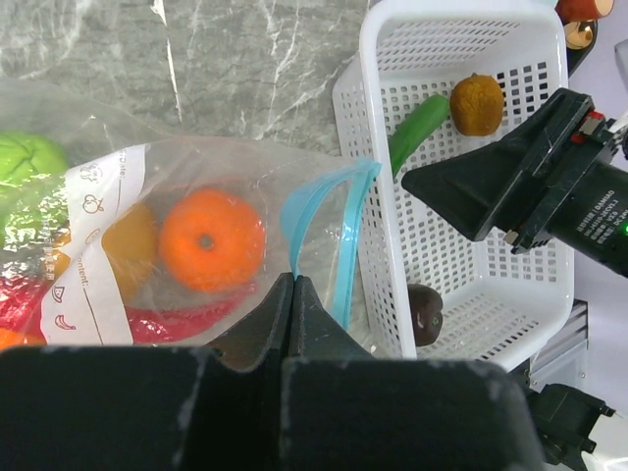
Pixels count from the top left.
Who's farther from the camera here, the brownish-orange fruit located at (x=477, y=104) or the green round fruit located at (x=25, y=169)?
the brownish-orange fruit
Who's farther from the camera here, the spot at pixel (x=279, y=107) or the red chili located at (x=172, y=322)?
the spot at pixel (x=279, y=107)
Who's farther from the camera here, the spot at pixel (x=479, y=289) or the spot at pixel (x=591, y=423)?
the spot at pixel (x=479, y=289)
